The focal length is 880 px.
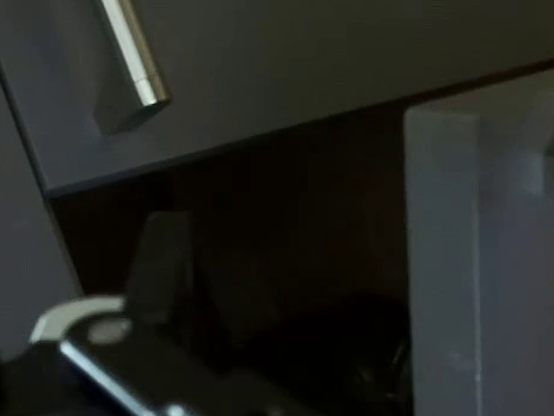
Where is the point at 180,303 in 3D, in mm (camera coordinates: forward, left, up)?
(134, 15, -14)

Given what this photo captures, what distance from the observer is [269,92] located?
426 mm

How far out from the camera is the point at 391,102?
0.484 meters

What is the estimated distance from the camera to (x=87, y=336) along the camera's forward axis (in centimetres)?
11.5

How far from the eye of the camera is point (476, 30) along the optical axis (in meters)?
0.558

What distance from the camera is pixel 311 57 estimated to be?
0.453 metres

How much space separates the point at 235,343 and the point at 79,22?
2.194 ft

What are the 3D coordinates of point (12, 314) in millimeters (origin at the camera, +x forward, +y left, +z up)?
(320, 96, -39)

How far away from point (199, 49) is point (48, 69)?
0.263ft

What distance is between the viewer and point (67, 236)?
13.91 inches

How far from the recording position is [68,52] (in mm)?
363

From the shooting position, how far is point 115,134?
364mm

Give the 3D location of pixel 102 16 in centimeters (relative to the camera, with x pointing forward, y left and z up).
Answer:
(35.1, 7.1, 7.8)

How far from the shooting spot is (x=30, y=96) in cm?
34.7
